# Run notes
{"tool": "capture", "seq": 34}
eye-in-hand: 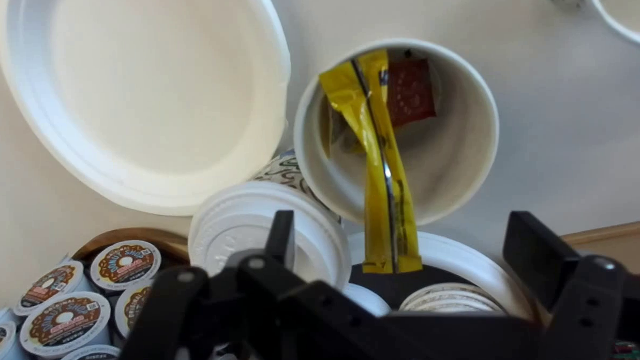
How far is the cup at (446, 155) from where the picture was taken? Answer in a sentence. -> The cup at (446, 155) lies at roughly 213 millimeters from the camera.
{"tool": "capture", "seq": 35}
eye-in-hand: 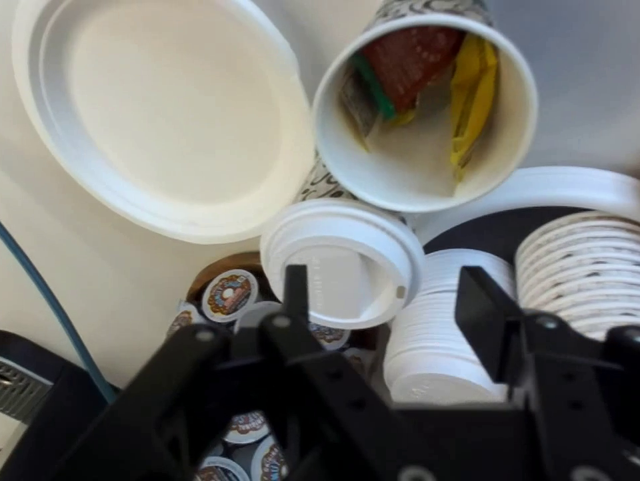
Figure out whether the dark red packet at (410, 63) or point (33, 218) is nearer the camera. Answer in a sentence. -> In the comparison between point (33, 218) and the dark red packet at (410, 63), the closer to the camera is the dark red packet at (410, 63).
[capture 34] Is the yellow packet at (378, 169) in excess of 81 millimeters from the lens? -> Yes
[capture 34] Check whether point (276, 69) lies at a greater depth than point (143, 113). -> No
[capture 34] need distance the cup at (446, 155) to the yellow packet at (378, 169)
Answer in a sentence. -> The straight-line distance between the cup at (446, 155) and the yellow packet at (378, 169) is 65 millimeters.
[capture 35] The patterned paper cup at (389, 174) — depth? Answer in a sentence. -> The camera depth at the patterned paper cup at (389, 174) is 244 millimeters.
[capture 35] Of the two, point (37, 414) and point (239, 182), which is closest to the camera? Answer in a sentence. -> Measured from the camera, the closer of point (37, 414) and point (239, 182) is point (239, 182).
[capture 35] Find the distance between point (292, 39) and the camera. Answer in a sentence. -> From where the picture was taken, point (292, 39) is about 301 millimeters away.
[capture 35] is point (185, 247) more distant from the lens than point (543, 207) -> Yes
